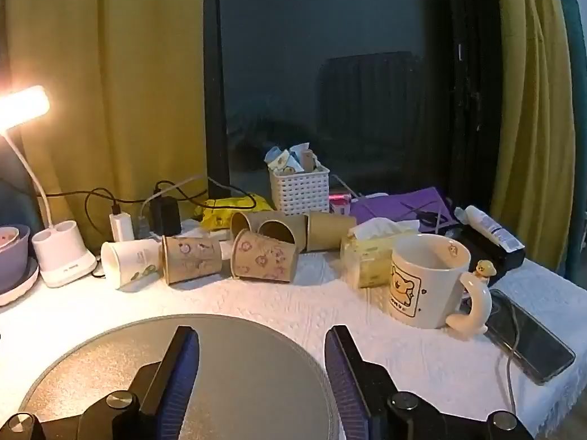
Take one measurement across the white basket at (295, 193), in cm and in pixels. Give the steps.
True span: about 10.4 cm
Edges: (271, 193), (328, 189)
Apparent span = sqrt((328 - 271)^2 + (193 - 189)^2) = 57 px
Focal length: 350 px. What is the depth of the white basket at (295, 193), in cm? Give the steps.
Distance from the camera = focal length * true span / apparent span = 350 * 10.4 / 57 = 63.9 cm
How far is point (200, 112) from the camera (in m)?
0.575
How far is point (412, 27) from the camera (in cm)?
93.9
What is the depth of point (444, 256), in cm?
40.3
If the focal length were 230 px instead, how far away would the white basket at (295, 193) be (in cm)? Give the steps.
Distance from the camera = focal length * true span / apparent span = 230 * 10.4 / 57 = 42.0 cm
